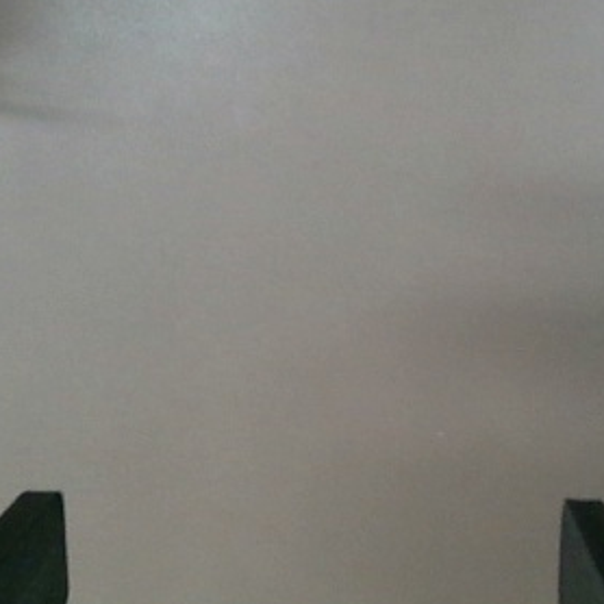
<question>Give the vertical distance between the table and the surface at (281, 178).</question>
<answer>0.0 cm</answer>
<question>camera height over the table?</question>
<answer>59.3 cm</answer>
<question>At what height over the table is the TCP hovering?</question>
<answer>44.2 cm</answer>
